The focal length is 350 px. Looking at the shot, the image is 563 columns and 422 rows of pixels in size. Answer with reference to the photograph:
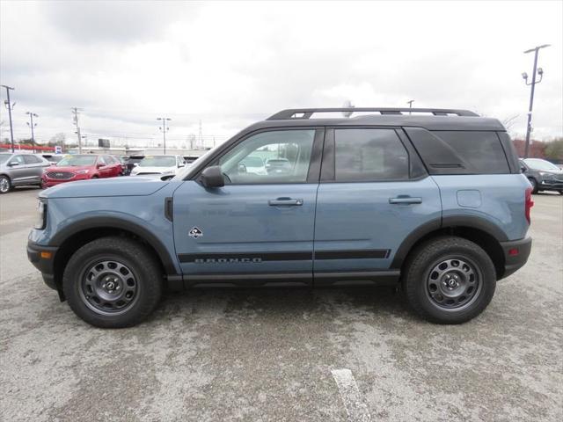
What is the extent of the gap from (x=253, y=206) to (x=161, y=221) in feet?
2.59

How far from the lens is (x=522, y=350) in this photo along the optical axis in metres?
2.76

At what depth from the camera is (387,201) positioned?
2955mm

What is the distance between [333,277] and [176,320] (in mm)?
1499

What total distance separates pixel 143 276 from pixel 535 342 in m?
3.32

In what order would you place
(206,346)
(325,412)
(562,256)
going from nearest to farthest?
1. (325,412)
2. (206,346)
3. (562,256)

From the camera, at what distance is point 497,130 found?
3.16 metres

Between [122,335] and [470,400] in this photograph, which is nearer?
[470,400]

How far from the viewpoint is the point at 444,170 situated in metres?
3.09

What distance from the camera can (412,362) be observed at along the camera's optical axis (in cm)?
259

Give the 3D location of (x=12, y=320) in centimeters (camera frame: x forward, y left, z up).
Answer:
(320, 247, -101)

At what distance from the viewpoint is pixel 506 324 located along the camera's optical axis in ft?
10.4

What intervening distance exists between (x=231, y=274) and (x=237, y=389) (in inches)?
37.8

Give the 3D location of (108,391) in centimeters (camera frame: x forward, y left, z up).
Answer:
(227, 112, -118)

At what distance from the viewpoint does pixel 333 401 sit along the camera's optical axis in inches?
85.8

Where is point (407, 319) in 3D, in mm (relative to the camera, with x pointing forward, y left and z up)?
(3254, -1179, -1014)

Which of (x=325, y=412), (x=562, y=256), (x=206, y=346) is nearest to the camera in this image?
(x=325, y=412)

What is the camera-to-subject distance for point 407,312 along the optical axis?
340 cm

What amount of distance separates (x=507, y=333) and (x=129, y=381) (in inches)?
120

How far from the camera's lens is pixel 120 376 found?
7.93 feet

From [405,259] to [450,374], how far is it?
1.00m

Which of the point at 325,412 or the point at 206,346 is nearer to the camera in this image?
the point at 325,412

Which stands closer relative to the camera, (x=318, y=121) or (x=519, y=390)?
(x=519, y=390)
